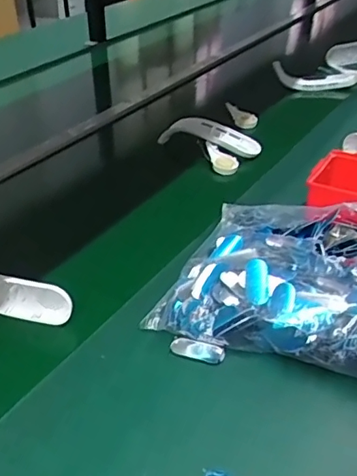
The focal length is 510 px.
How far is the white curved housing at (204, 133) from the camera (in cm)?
101.9
